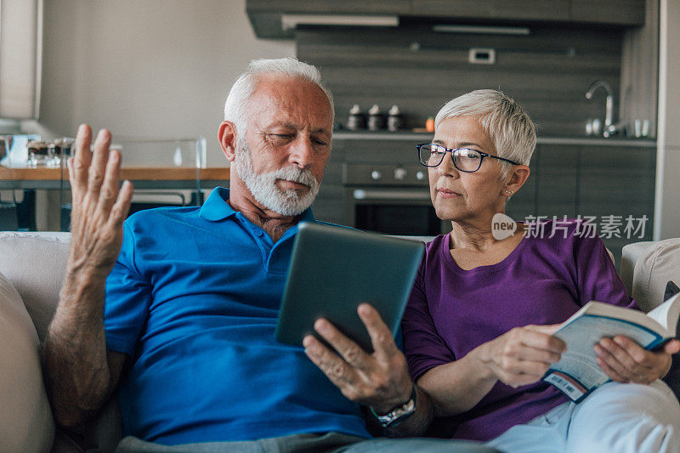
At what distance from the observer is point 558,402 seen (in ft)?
4.09

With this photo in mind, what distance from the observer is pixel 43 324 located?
134 centimetres

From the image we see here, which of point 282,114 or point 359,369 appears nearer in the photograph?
point 359,369

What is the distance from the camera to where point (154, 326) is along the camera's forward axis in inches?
49.3

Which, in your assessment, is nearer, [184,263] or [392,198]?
[184,263]

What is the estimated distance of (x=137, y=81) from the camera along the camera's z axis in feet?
16.4

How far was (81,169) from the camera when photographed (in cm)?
98

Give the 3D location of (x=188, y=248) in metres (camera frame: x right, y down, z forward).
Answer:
(-0.33, 0.05, 1.29)

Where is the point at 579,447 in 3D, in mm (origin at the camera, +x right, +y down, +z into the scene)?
(418, 386, 1052)

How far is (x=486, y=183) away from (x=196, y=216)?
692 mm

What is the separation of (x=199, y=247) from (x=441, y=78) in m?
3.91

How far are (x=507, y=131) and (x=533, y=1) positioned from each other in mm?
3446

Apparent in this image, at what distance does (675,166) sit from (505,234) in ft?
12.0

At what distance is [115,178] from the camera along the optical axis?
0.98 metres

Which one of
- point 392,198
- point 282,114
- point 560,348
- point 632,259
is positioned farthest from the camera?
point 392,198

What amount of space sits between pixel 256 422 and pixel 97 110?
14.8 ft

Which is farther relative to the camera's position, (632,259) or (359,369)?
(632,259)

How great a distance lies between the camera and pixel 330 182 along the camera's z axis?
174 inches

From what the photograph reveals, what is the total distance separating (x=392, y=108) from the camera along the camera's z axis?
15.7 ft

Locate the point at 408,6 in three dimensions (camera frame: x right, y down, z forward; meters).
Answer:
(0.50, -1.60, 4.39)

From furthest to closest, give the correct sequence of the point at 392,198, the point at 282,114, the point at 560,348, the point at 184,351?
the point at 392,198
the point at 282,114
the point at 184,351
the point at 560,348

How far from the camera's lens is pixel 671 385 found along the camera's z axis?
1315mm

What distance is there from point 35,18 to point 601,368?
4.99m
